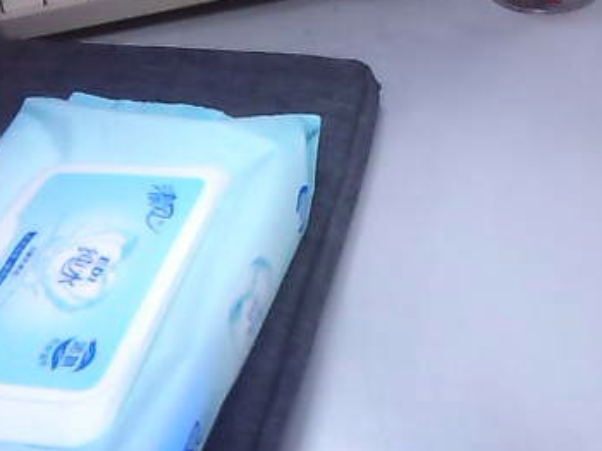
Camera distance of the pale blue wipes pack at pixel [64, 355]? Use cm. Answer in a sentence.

The pale blue wipes pack at pixel [64, 355] has a depth from the camera of 22.8cm.

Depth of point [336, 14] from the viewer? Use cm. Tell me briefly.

In camera coordinates, point [336, 14] has a depth of 49.4cm.

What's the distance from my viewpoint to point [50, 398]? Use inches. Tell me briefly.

In this image, the depth of point [50, 398] is roughly 8.6in.

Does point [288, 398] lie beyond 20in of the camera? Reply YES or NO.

NO

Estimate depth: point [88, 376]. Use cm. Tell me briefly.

The depth of point [88, 376] is 22.2cm.

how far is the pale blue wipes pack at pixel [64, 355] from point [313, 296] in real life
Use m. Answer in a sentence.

The pale blue wipes pack at pixel [64, 355] lies at a distance from point [313, 296] of about 0.101m.

